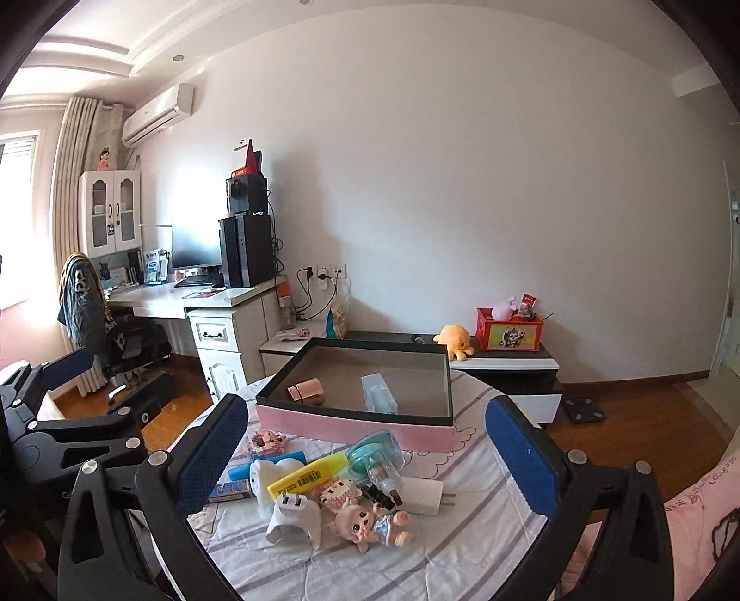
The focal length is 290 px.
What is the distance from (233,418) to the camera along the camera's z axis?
9.6 cm

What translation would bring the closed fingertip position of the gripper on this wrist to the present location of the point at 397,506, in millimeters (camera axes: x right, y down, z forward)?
(34, 169, 127)

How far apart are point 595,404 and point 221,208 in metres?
2.62

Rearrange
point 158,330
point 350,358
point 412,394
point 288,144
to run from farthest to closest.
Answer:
point 158,330 > point 288,144 > point 350,358 > point 412,394

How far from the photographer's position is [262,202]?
1.41m

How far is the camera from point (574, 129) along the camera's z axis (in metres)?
1.05

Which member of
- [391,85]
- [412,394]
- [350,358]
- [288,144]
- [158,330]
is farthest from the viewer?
[158,330]

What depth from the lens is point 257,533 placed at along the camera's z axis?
219 millimetres

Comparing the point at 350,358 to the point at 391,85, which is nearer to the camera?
the point at 350,358

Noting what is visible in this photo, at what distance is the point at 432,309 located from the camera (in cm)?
154.3

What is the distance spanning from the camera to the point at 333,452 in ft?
1.17

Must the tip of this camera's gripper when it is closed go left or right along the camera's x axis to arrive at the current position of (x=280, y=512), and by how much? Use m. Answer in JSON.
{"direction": "left", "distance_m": 0.080}

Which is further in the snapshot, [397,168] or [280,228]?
[280,228]

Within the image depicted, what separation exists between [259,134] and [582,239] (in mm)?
2049

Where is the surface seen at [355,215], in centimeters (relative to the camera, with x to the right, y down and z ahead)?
(-4.8, -55.0, 148.0)

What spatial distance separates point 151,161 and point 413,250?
228.5 cm

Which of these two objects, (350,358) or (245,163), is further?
(245,163)

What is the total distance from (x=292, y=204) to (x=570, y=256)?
163.0 centimetres

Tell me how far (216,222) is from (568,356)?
2.32 meters

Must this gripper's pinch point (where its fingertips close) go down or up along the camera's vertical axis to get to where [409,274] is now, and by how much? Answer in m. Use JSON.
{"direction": "up", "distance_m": 0.264}

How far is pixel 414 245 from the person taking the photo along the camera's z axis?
1.47 m

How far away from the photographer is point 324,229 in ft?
5.04

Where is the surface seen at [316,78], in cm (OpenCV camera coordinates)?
(-29.7, -145.6, 126.9)

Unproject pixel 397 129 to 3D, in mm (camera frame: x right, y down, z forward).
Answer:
(178, -1017, 1300)

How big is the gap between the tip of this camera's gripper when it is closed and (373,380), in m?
0.30

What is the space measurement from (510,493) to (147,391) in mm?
359

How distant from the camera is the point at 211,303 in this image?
3.873 feet
